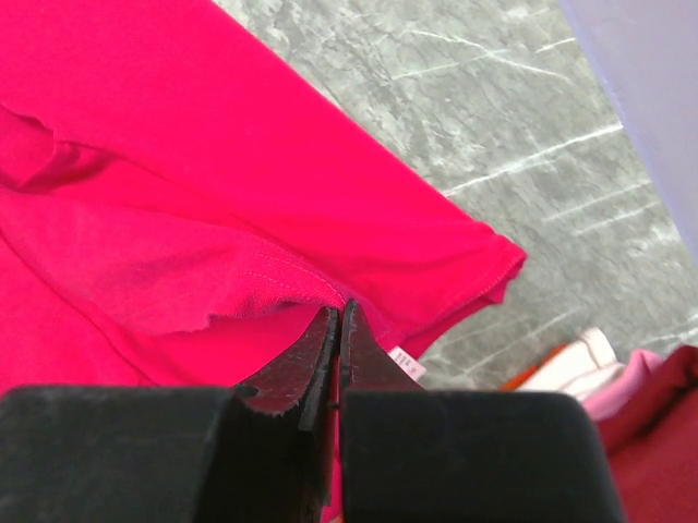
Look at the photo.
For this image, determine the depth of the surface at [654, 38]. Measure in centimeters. 28.5 cm
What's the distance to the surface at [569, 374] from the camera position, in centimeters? 25.9 cm
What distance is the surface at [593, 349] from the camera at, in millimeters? 261 mm
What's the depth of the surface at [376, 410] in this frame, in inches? 1.3 in
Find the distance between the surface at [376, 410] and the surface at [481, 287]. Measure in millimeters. 234 mm
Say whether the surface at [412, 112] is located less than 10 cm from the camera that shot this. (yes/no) No
